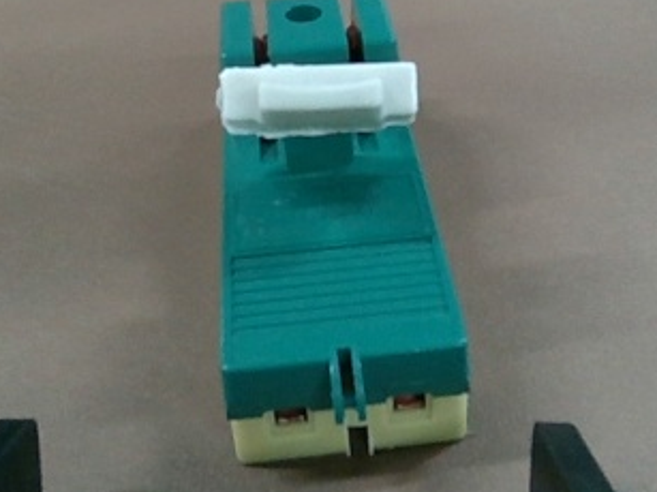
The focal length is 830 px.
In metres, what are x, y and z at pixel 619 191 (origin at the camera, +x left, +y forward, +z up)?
(-0.075, 0.214, 0.014)

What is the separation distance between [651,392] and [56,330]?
0.128 m

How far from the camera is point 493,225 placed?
0.679 ft

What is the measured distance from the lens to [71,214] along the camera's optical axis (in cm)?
22.0

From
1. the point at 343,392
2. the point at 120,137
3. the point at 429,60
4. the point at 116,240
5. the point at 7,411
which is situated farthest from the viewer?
the point at 429,60

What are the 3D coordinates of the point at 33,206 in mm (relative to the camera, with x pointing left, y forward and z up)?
(79, 224, 11)

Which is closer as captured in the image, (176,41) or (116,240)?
(116,240)

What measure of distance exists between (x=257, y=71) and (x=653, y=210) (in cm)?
11.0

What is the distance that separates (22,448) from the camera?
5.82 inches

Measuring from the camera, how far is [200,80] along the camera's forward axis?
26.4 centimetres

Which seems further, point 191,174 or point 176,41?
point 176,41

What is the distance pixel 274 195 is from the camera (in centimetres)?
17.2

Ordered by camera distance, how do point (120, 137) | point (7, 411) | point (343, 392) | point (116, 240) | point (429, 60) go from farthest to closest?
point (429, 60), point (120, 137), point (116, 240), point (7, 411), point (343, 392)

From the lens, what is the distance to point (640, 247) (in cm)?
19.8

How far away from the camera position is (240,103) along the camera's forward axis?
0.157 m

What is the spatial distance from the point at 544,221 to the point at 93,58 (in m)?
0.163

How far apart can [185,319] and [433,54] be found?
130 mm

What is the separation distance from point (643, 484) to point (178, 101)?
170 millimetres

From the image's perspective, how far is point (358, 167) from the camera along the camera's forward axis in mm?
177

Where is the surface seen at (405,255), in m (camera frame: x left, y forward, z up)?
(-0.015, 0.159, -0.002)

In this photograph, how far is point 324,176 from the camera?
0.578ft

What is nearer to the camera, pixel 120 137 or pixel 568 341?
pixel 568 341
